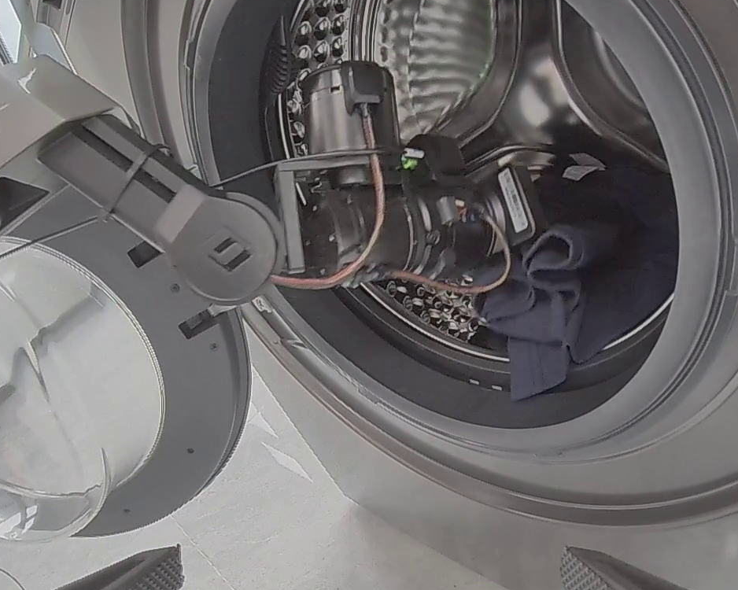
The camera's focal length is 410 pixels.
pixel (234,63) depth from viewpoint - 224 mm.
pixel (304,425) z distance from camera - 502 mm.
viewer distance to pixel (146,1) - 213 mm.
